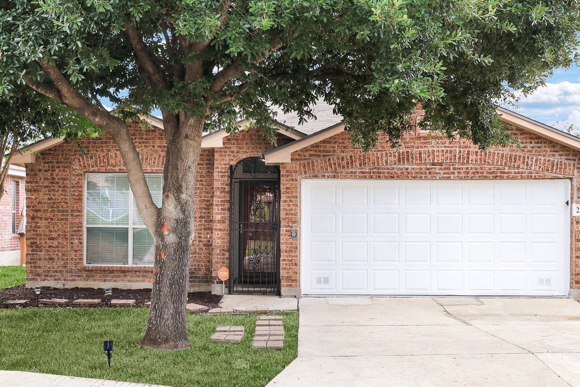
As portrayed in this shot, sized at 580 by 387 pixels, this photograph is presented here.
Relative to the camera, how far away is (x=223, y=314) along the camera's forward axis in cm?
1013

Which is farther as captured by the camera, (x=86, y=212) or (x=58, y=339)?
(x=86, y=212)

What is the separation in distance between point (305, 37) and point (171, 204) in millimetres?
2836

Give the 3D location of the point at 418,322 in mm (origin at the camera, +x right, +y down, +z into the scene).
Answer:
(2127, 2127, 9530)

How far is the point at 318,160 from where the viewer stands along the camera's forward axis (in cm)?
1172

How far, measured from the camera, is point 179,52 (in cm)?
833

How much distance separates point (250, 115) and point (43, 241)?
6.88m

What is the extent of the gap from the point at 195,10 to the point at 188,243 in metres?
3.22

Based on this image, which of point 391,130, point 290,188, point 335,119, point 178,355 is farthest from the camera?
point 335,119

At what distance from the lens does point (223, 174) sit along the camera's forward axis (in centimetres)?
1234

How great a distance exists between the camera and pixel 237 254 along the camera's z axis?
12979 mm

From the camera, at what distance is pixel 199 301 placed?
37.6 feet

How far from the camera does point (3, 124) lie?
9887 millimetres

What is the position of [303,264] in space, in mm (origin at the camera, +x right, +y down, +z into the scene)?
(279, 1462, 11865)

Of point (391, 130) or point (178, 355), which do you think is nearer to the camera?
point (178, 355)

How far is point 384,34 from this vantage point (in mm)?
5751

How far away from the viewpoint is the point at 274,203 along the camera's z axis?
12567mm

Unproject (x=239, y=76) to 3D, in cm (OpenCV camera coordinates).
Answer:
(-71, -165, 816)

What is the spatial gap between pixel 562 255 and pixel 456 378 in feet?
21.9

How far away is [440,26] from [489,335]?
15.6ft

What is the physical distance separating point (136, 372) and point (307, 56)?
166 inches

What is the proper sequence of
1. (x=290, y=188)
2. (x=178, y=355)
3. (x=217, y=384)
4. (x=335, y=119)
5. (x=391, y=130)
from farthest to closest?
1. (x=335, y=119)
2. (x=290, y=188)
3. (x=391, y=130)
4. (x=178, y=355)
5. (x=217, y=384)
